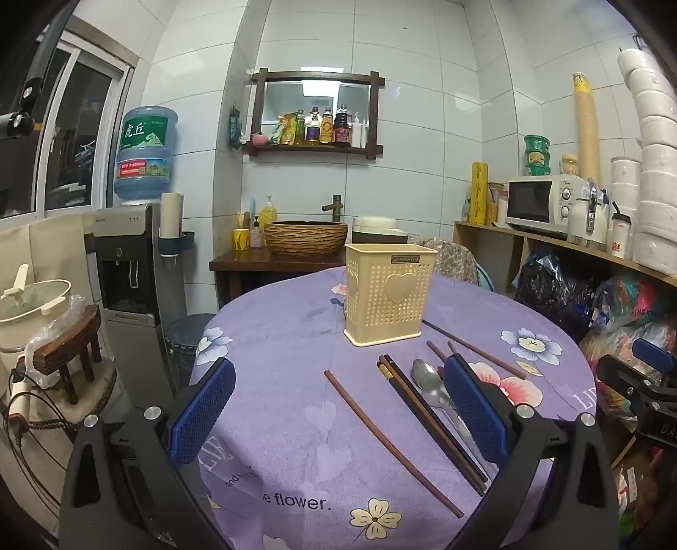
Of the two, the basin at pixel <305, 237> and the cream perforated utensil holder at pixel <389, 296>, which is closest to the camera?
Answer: cream perforated utensil holder
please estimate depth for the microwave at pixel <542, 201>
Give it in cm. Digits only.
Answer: 82
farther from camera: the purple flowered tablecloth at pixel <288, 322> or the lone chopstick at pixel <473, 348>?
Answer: purple flowered tablecloth
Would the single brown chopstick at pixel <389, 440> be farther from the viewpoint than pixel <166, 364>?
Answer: No.
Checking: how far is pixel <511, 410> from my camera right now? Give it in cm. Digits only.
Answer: 6
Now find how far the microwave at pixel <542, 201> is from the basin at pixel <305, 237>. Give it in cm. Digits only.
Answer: 104
